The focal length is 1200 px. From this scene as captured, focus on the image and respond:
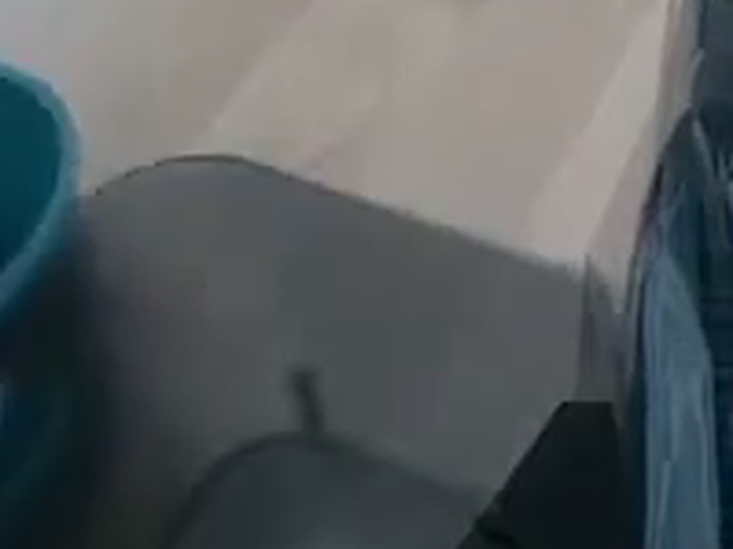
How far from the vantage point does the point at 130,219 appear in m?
0.223

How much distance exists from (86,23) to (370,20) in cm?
8.4

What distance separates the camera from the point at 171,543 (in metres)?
0.265

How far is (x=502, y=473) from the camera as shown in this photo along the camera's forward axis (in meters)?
0.255

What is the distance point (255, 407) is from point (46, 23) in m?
0.159

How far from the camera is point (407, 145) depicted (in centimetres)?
32.3

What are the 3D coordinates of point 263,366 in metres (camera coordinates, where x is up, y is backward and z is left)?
(-0.019, -0.261, 0.020)

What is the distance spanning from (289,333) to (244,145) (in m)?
0.094

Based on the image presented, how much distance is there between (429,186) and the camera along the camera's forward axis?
0.314 meters

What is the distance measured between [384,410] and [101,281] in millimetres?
66

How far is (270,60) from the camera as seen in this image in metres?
0.349

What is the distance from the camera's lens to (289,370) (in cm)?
26.1

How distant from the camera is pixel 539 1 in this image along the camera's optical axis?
0.351 metres

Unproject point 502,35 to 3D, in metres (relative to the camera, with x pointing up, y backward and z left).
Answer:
(0.070, -0.344, -0.040)

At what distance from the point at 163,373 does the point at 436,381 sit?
2.24 inches

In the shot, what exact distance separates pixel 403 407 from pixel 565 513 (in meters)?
0.177

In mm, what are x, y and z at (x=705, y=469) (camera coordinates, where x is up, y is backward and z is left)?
(-13, -77, -23)

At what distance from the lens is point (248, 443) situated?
10.81 inches
